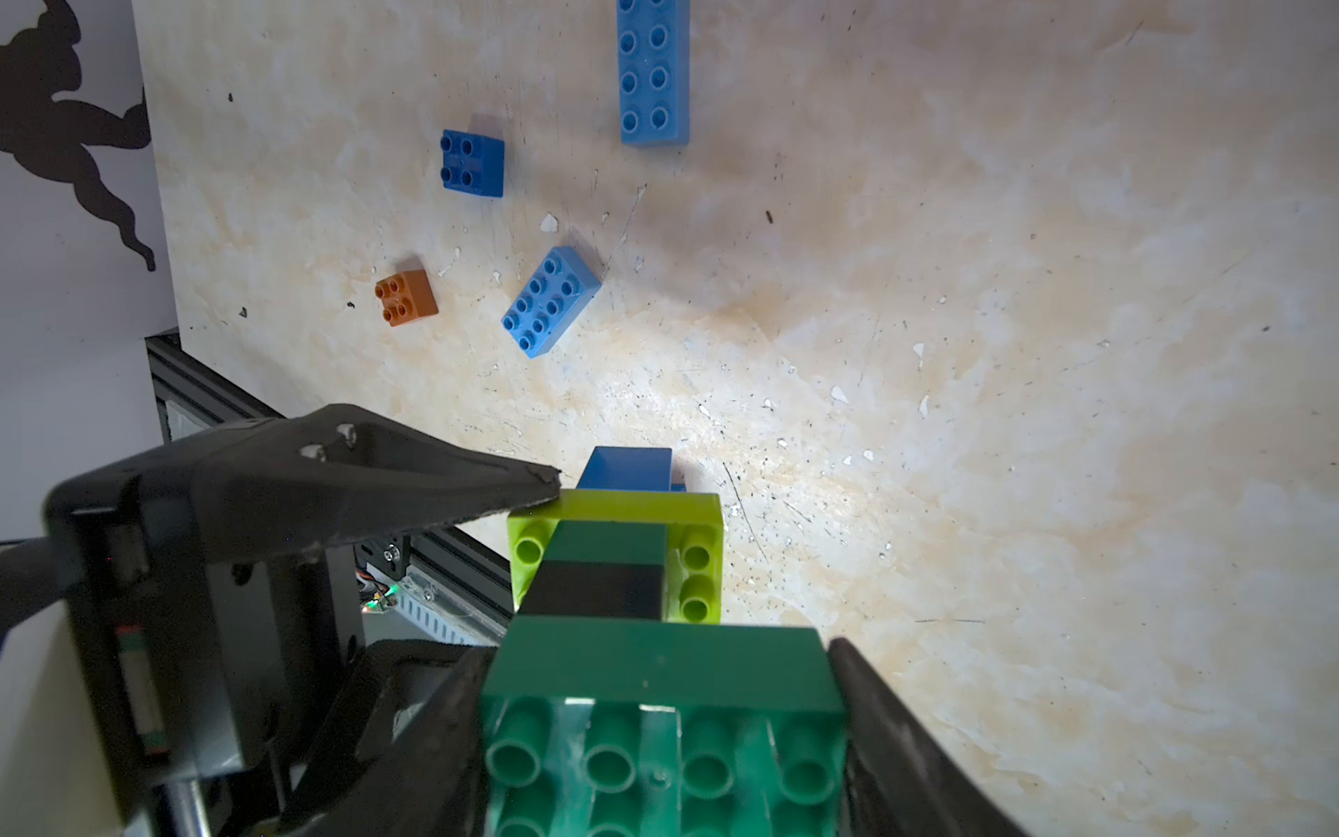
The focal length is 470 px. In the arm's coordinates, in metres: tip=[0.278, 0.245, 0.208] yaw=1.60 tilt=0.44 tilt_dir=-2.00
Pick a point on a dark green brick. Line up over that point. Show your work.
Dark green brick: at (653, 664)
Spot straight below the gripper: (657, 671)
Offset right in the image ~ 0.001 m
Offset up in the image ~ 0.008 m
Image right, in the arm's axes = (cos(yaw), sin(yaw)) = (cos(1.60), sin(1.60)) = (-0.029, 1.000)
Image up, in the arm's axes = (-sin(yaw), cos(yaw)) = (-1.000, -0.029)
Move = offset right * image right + offset up * image up = 0.001 * (-0.029, 1.000) + 0.008 * (-1.000, -0.029) = (-0.008, 0.001) m
Goal = tip + move = (0.278, 0.245) + (-0.008, 0.001) = (0.270, 0.246) m
Length of the move = sqrt((-0.008)**2 + 0.001**2) = 0.008 m
Already lined up (within 0.02 m)? 0.008 < 0.02, so yes
